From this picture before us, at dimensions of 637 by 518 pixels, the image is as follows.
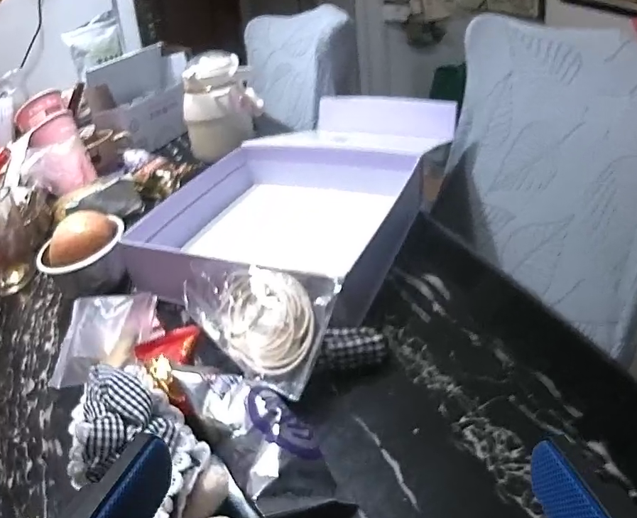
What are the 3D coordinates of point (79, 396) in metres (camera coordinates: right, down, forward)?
(-0.193, 0.104, 0.300)

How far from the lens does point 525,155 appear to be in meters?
0.574

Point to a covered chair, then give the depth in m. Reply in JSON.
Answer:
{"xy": [594, 185], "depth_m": 0.483}

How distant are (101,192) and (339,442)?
426 millimetres

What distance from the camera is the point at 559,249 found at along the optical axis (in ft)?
1.726

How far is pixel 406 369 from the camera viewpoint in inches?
11.39

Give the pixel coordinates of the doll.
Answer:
(133, 427)

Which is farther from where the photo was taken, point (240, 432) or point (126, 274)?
point (126, 274)

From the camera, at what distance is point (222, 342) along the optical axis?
0.940ft

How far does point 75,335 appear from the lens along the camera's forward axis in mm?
293

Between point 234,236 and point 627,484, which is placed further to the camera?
point 234,236

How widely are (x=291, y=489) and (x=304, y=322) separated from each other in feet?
0.343

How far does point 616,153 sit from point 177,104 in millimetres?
747

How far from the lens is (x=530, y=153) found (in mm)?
566

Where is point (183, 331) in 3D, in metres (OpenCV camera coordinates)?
(-0.092, 0.048, 0.286)

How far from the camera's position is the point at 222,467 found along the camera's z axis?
20.0 centimetres

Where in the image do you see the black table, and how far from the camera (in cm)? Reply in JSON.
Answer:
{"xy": [466, 462], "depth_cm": 22.4}

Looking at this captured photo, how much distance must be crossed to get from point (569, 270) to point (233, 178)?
1.465 feet

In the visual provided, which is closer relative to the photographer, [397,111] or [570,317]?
[570,317]

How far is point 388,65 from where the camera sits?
2.072 m
